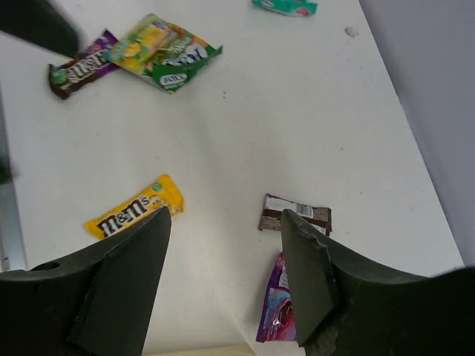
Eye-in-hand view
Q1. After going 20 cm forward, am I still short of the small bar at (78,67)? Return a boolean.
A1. True

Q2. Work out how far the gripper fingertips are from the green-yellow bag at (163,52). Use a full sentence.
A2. The distance from the fingertips to the green-yellow bag at (163,52) is 39.4 cm.

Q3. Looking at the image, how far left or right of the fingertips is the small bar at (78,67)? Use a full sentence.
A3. With respect to the gripper tips, the lateral displacement of the small bar at (78,67) is 24.3 cm left.

